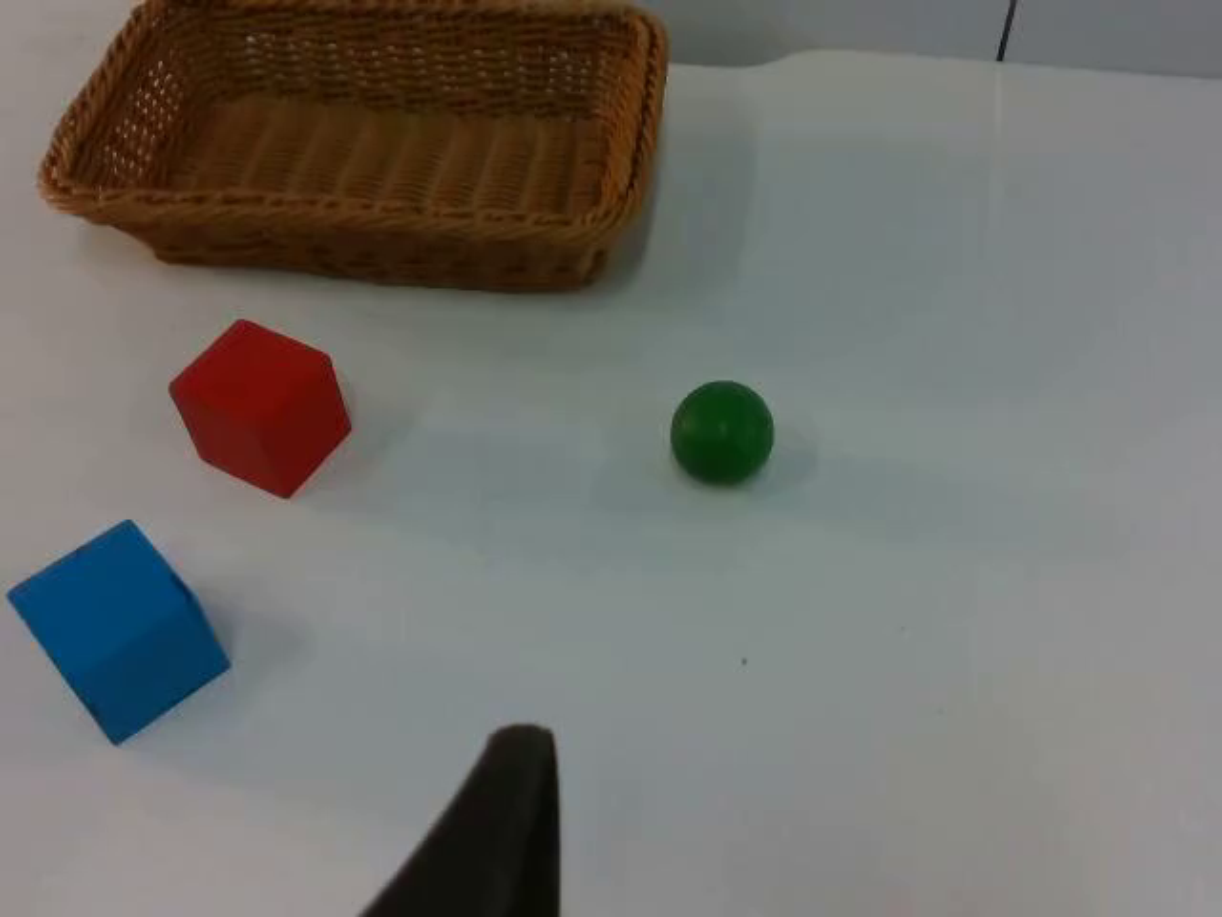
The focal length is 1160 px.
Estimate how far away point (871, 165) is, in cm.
65.7
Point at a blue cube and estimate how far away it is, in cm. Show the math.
Location: (119, 625)
Edge pixels: (70, 552), (176, 703)
Apparent size = √((176 - 70)² + (703 - 552)²) = 184 px
Real size ≈ 6.8 cm
Distance = focal length · real size / apparent size = 1160 · 6.8 / 184 = 42.9 cm
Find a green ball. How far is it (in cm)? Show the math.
Location: (722, 430)
Edge pixels: (722, 381), (722, 486)
Apparent size = 486 - 381 = 105 px
Real size ≈ 4.5 cm
Distance = focal length · real size / apparent size = 1160 · 4.5 / 105 = 49.7 cm
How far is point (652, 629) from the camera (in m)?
0.46
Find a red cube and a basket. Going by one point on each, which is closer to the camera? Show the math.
Red cube: at (262, 405), depth ≈ 47.7 cm
Basket: at (344, 251), depth ≈ 58.0 cm
Comparison: 47.7 < 58.0
Closer to the camera: red cube
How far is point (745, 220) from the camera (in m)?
0.63
